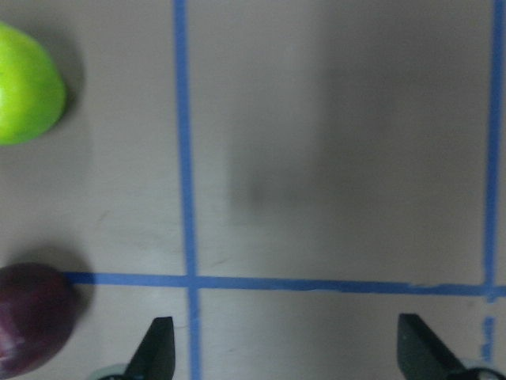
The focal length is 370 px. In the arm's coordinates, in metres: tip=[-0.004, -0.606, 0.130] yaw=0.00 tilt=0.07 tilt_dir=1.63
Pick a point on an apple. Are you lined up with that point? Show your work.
Apple: at (32, 86)
Spot straight below the gripper: (272, 256)
Offset right in the picture ≈ -0.163 m
Offset up in the picture ≈ 0.127 m
Picture right, in the arm's axes = (cos(yaw), sin(yaw)) = (cos(0.00), sin(0.00)) = (1.000, 0.000)
Picture up, in the arm's axes = (-sin(yaw), cos(yaw)) = (0.000, 1.000)
Move = offset right × picture right + offset up × picture up = -0.163 × (1.000, 0.000) + 0.127 × (0.000, 1.000) = (-0.163, 0.127) m
Goal = tip + move = (-0.004, -0.606) + (-0.163, 0.127) = (-0.167, -0.479) m
Length of the move = √((-0.163)² + 0.127²) = 0.207 m
Lined up (within 0.02 m)? 0.207 ≥ 0.02, so no
